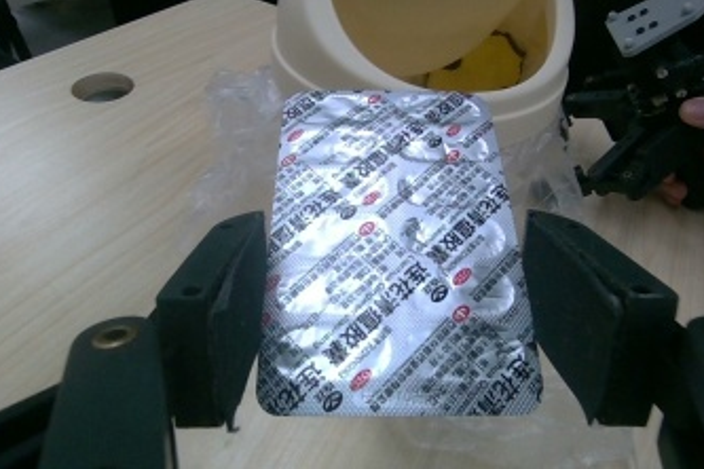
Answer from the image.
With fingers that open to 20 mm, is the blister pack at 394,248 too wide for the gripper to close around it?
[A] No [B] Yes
B

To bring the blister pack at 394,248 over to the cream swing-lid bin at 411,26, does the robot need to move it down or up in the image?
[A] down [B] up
B

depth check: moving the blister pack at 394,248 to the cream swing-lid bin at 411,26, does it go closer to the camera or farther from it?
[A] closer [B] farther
B

